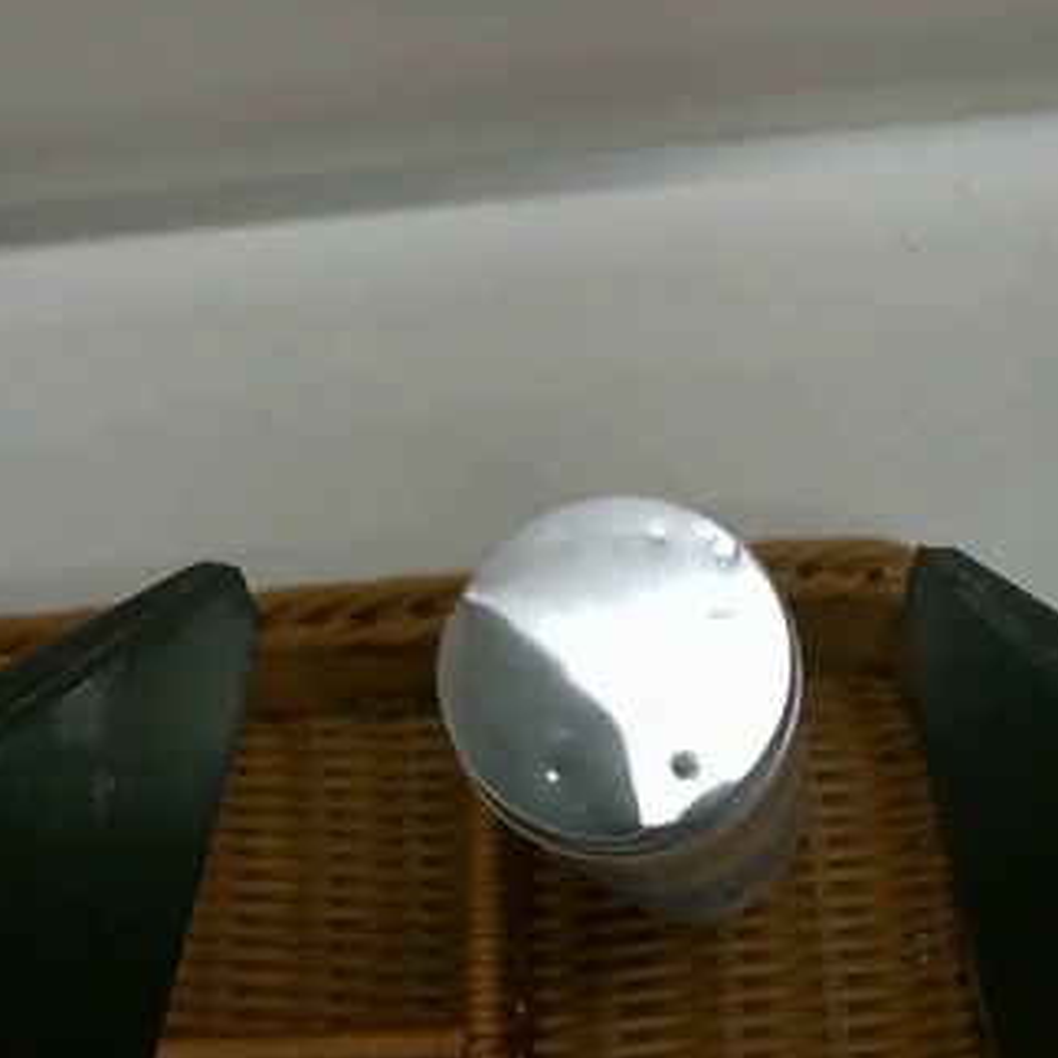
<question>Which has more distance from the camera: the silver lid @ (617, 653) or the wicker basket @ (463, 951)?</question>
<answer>The wicker basket.</answer>
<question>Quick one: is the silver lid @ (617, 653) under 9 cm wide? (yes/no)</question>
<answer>Yes.</answer>
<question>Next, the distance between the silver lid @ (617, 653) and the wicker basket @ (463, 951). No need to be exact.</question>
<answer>11 cm.</answer>
